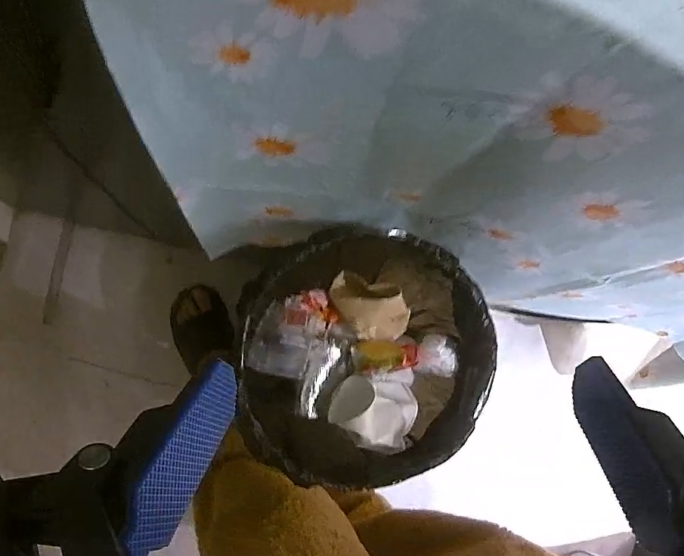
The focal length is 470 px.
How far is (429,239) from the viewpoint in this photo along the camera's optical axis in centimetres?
40.5

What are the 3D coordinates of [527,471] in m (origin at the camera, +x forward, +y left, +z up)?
(1.020, -0.442, -0.490)

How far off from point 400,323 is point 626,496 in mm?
416

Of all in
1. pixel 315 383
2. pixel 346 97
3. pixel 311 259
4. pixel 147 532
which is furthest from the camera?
pixel 315 383

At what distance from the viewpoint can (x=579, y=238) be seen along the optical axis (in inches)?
11.09

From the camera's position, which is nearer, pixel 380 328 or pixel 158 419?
pixel 158 419

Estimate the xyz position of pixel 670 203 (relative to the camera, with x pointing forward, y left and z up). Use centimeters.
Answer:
(19.3, -16.6, 3.6)

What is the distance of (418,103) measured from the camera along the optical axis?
170 mm

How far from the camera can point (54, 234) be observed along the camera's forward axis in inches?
33.38

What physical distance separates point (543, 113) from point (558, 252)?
19.4 cm

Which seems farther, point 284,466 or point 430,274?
point 430,274

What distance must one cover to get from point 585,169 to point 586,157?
0.044 ft

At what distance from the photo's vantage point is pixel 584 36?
4.12 inches

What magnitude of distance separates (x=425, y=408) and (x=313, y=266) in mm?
187

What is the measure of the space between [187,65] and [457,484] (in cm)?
104.3

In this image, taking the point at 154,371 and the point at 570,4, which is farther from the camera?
the point at 154,371

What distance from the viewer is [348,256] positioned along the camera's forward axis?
0.453 meters

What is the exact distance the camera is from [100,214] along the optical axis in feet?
2.754

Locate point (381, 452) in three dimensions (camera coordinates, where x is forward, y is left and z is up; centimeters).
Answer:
(44.3, -3.5, -17.5)

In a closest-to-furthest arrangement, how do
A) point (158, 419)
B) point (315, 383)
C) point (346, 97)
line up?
point (158, 419) → point (346, 97) → point (315, 383)

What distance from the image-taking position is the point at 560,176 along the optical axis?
20.3 centimetres

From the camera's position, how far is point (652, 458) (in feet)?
0.220

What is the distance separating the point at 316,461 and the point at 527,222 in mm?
283
